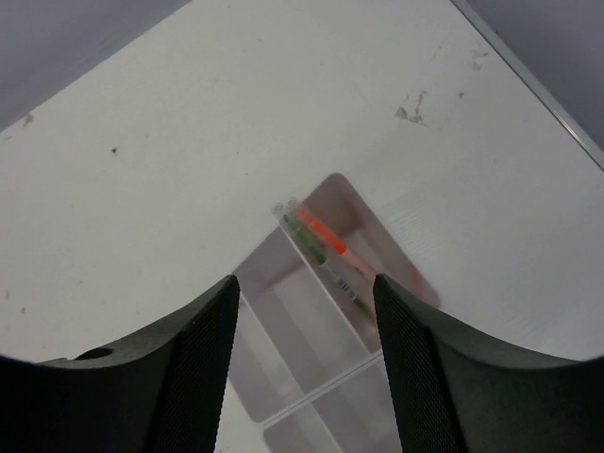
[request] Quick one: the spot at (x=502, y=295) nearer the lens than the red-tipped pen near (x=327, y=236)? Return a boolean.
[reply] false
[request] Quick one: the spot at (x=211, y=386) nearer the lens than the spot at (x=58, y=112)? Return a boolean.
[reply] true
[request] What's the distance to the spot at (x=23, y=45) from the camera position (m)? A rough figure will do.
[reply] I'd estimate 0.40 m.
[request] How far does the spot at (x=444, y=40) lie from the point of view of this shot (m)? A rough figure will do.
[reply] The depth is 0.35 m.
[request] Would the spot at (x=299, y=93) be more than 0.8 m from the camera in this shot? Return a boolean.
[reply] false
